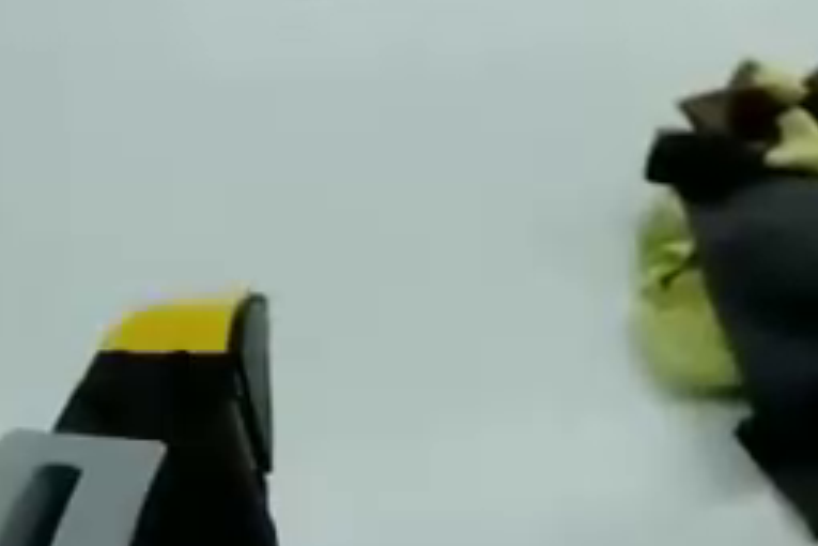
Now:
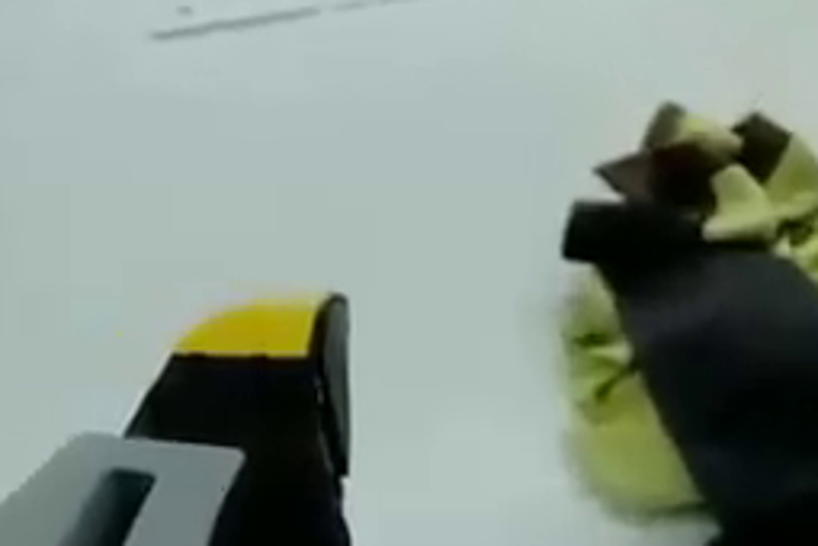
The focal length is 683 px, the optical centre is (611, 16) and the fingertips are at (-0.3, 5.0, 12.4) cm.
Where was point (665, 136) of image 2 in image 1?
[742, 84]
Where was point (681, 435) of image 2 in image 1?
[732, 329]
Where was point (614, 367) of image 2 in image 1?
[678, 260]
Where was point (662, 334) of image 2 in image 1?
[723, 242]
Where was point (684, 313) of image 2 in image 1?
[745, 225]
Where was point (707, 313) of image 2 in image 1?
[764, 227]
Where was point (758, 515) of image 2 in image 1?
[791, 408]
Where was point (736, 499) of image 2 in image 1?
[772, 392]
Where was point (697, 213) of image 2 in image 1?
[762, 144]
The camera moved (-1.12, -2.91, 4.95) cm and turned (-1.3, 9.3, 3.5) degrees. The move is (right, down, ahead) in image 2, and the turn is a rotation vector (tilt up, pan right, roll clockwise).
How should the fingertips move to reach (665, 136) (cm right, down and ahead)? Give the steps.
Match in image 1: (742, 84)
Lens distortion: small
With the camera's turn undone = (742, 84) rotated by (1.3, -9.3, -3.5) degrees = (633, 63)
Shift in y = 63 - 136 = -73 px
Pixels from centre = 63 - 16 = 47 px
Depth = (focal length × move down - pixels from centre × move ahead) / shift = (683 × (-2.91) - 47 × 4.95) / (-73) = (-1987.53 - 232.65) / (-73) = -2220.18 / (-73) = 30.4 cm
Right of the camera = (x - centre x) × depth / focal length = (665 - 611) × 30.4 / 683 = 2.4 cm
Down from the camera = (y - centre y) × depth / focal length = (136 - 16) × 30.4 / 683 = 5.3 cm
From the fingertips = (right, down, depth) - fingertips = (2.4, 5.3, 30.4) - (-0.3, 5.0, 12.4) = (2.7, 0.3, 18.0) cm
Is that point where the fingertips would close? no
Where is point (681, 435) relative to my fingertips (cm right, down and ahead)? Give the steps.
Match in image 1: (732, 329)
Lens distortion: too large to triangulate
Depth ≈ 18.1 cm
Right of the camera ≈ 2.2 cm
Down from the camera ≈ 12.9 cm
From the fingertips = (right, down, depth) - fingertips = (2.2, 12.9, 18.1) - (-0.3, 5.0, 12.4) = (2.5, 7.9, 5.7) cm
Is that point where the fingertips would close? no
